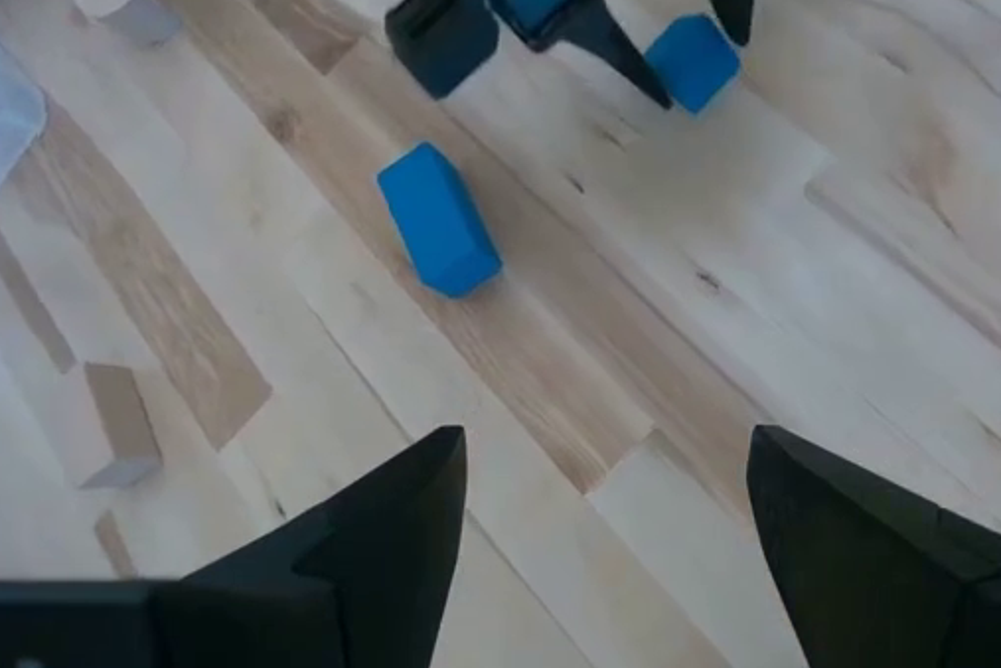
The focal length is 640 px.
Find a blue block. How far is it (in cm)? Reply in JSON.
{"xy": [449, 242], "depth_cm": 27.9}
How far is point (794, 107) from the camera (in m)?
0.273
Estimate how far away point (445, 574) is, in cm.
9.1
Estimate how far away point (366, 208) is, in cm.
33.0
